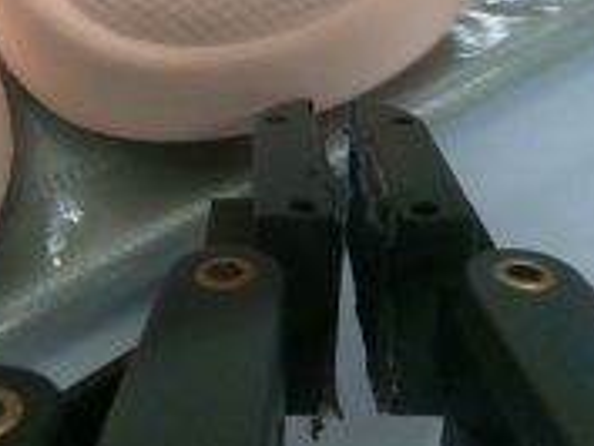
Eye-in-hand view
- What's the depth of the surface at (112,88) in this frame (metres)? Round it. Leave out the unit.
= 0.11
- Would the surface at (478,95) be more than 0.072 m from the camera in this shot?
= Yes
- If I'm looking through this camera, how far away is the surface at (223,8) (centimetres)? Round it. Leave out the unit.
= 11
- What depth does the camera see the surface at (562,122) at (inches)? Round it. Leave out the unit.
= 6
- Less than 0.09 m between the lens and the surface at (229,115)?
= No
